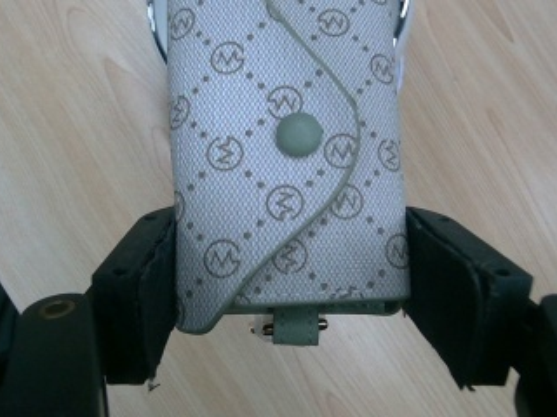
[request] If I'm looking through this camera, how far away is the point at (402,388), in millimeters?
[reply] 264
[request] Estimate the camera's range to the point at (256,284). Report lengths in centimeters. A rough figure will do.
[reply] 8
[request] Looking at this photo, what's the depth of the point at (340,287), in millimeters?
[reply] 84
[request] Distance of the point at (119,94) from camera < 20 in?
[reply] yep
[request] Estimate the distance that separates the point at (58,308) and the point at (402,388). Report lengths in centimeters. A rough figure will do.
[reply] 26
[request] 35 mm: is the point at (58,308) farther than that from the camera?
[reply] yep
